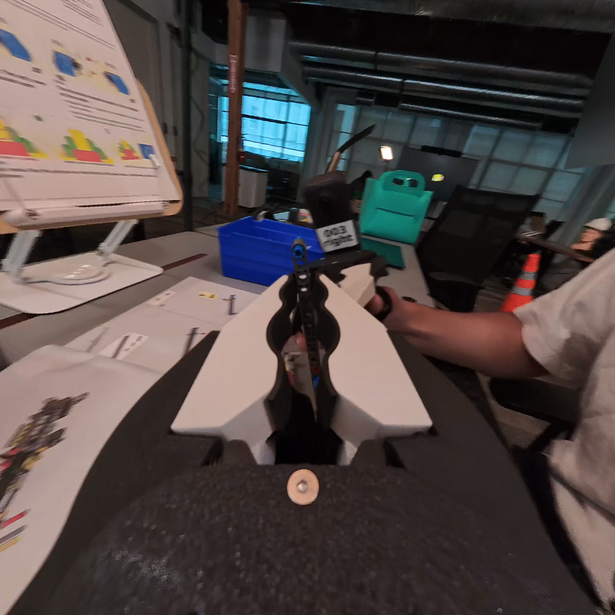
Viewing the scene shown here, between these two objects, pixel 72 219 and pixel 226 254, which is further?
pixel 226 254

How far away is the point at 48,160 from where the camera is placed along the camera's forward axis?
323 millimetres

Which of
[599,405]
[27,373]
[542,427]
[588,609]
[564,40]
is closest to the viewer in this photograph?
[588,609]

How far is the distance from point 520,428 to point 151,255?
68.00 inches

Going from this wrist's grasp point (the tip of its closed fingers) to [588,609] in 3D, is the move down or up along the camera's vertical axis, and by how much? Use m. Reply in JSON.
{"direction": "down", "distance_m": 0.061}

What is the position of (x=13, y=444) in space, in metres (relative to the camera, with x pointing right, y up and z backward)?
(-0.232, -0.108, -0.203)

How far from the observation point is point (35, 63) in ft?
1.049

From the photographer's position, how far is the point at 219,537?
43 mm

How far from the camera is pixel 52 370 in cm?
26.2

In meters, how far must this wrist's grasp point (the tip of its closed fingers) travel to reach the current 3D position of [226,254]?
0.436

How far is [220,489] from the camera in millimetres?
49

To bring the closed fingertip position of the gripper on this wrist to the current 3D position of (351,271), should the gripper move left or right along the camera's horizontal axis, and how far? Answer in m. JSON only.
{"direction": "right", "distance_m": 0.038}

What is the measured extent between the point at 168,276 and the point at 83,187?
7.87 inches

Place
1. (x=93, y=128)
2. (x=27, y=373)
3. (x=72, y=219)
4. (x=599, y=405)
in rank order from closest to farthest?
(x=27, y=373)
(x=599, y=405)
(x=72, y=219)
(x=93, y=128)

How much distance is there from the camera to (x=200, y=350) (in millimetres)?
87

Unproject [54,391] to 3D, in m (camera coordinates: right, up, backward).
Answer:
(-0.239, -0.079, -0.244)

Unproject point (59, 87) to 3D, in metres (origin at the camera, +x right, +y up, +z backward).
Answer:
(-0.328, 0.292, -0.342)

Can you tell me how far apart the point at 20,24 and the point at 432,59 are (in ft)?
18.970

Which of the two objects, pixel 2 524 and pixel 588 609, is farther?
pixel 2 524

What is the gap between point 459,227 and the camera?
1272 mm

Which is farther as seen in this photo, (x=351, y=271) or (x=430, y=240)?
(x=430, y=240)

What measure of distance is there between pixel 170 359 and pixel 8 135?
31.2 cm

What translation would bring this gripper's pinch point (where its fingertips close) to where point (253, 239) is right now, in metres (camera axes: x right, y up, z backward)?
(-0.108, 0.121, -0.361)

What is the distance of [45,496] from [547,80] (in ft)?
20.771

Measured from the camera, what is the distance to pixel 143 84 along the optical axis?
3.884 meters

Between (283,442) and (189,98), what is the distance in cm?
86.0

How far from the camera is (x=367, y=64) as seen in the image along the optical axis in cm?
459.3
